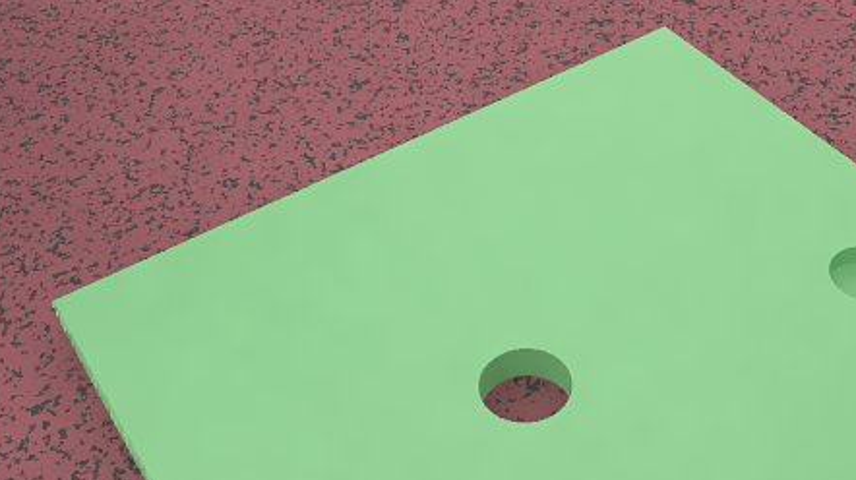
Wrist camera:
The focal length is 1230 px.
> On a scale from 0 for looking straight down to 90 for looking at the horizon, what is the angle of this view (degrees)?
46
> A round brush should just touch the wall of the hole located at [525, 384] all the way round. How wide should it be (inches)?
0.7
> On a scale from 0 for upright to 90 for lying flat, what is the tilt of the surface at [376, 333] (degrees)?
90
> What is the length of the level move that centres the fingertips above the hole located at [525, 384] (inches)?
3.3
